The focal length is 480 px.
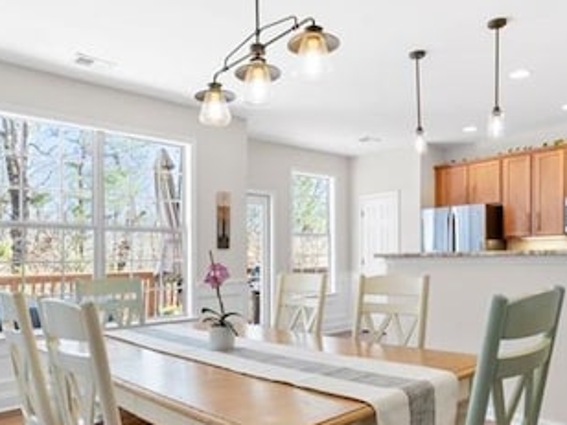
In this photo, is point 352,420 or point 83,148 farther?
point 83,148

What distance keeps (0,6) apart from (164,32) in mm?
950

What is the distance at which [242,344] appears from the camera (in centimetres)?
206

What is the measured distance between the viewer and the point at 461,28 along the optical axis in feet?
10.8

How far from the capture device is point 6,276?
3806 millimetres

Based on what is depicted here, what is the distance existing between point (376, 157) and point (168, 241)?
350 centimetres

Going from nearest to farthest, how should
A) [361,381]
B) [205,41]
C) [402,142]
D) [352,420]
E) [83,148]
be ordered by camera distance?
[352,420], [361,381], [205,41], [83,148], [402,142]

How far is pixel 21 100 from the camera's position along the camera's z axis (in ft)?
12.8

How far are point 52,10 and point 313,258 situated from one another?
4.70 m

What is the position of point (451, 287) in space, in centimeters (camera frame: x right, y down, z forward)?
(123, 56, 341)

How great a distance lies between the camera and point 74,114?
4.16 m

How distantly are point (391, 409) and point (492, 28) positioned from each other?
2903 mm

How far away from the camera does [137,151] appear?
4.63 metres

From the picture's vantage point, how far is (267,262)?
20.8ft

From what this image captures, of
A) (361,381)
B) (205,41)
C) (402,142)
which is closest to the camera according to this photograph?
(361,381)

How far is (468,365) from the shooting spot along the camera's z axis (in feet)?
5.39

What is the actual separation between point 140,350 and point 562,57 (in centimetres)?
372

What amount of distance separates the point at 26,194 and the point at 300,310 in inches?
103

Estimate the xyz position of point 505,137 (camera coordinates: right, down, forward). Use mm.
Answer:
(2865, -952, 6136)

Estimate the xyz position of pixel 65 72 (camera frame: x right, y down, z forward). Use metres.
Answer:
(-1.76, -1.12, 4.04)

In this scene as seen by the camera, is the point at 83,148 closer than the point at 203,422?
No

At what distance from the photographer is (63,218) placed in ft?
13.5
